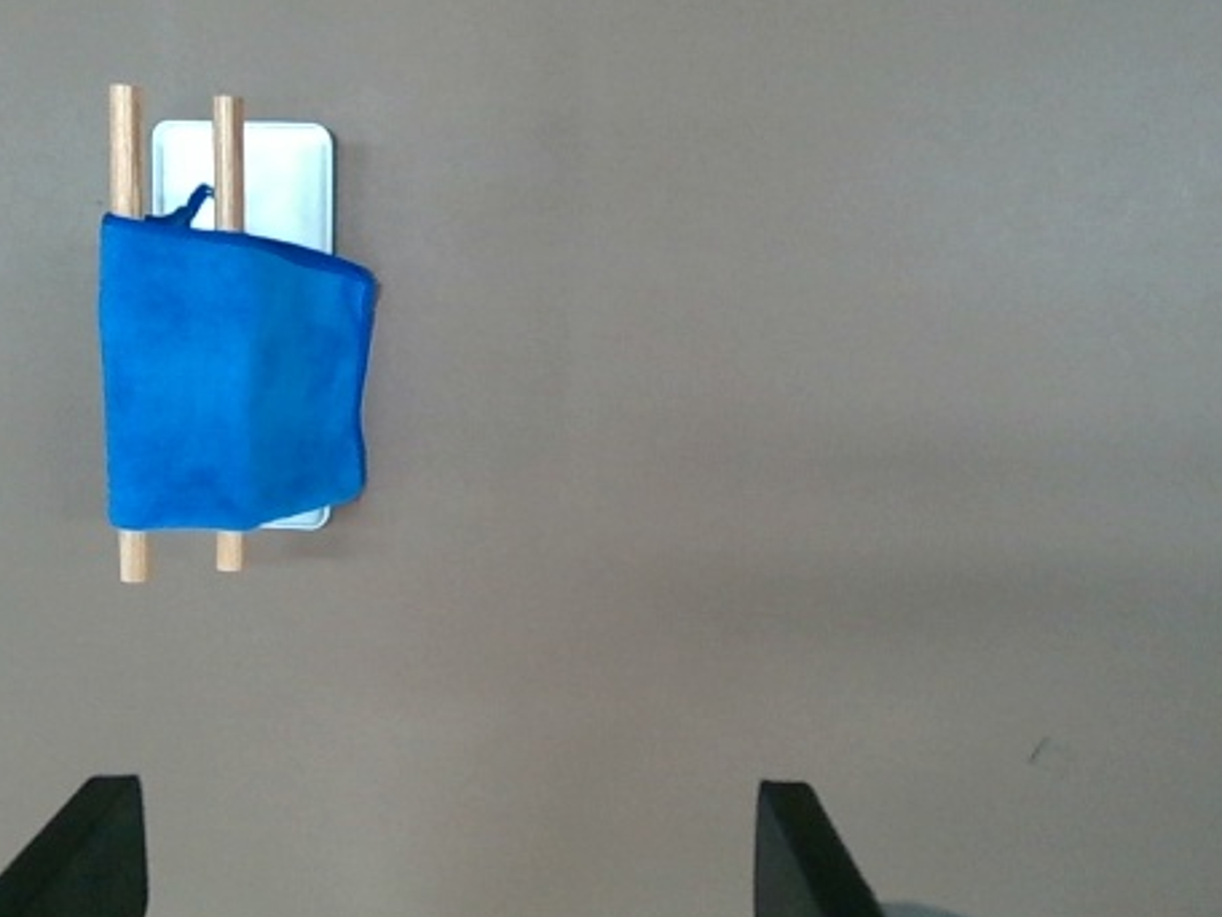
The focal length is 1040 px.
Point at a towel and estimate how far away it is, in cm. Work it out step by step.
Pixel: (234, 333)
Edge pixels: (238, 234), (238, 529)
Span in pixels = 529 - 234 = 295 px
Real span ≈ 15.0 cm
Depth = focal length · real span / span in pixels = 1040 · 15.0 / 295 = 52.9 cm
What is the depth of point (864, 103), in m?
0.598
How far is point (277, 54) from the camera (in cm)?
61.0
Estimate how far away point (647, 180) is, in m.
0.609
